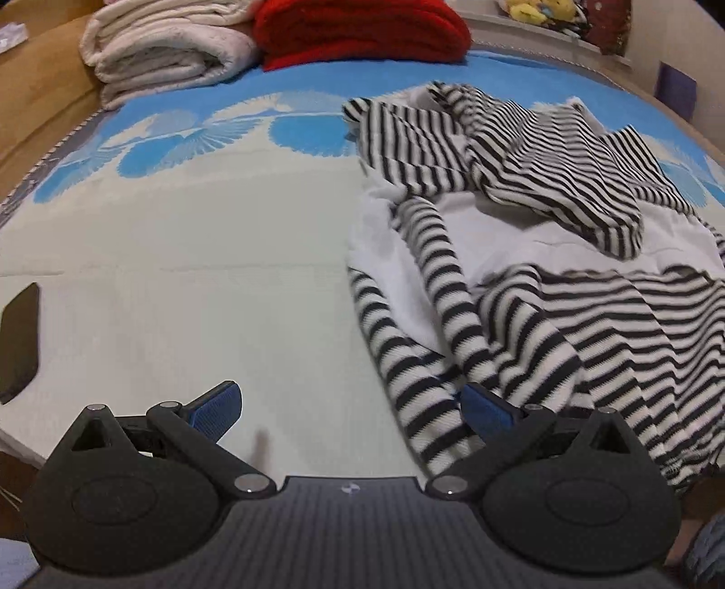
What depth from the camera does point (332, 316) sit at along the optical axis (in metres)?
0.240

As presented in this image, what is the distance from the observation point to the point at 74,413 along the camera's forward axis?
0.191 meters

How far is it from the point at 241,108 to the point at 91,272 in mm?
430

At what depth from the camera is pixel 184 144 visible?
1.528ft

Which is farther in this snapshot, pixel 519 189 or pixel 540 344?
pixel 519 189

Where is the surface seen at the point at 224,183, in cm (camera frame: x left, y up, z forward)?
(15.6, 14.5, 36.8)

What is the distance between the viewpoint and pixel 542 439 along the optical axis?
7.6 centimetres

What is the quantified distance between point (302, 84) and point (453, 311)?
0.646 m

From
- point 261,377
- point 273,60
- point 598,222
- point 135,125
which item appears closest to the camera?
point 261,377

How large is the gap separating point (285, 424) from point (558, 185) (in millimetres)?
311

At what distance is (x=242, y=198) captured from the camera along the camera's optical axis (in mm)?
344

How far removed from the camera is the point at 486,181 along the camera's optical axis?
0.284m

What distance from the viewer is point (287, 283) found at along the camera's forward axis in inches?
10.30

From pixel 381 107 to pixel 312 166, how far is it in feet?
0.376

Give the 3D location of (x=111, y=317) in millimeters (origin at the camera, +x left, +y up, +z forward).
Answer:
(221, -13, 251)

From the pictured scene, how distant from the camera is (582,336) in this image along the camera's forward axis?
193 millimetres

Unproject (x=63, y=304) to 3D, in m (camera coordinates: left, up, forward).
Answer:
(0.315, 0.000, 0.266)

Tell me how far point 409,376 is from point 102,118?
113.1 cm

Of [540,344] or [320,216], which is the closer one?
[540,344]

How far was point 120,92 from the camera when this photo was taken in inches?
28.79

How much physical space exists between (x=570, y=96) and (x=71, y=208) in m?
1.104

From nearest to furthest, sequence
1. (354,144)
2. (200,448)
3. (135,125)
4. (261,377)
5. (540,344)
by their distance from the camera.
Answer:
(200,448), (540,344), (261,377), (354,144), (135,125)
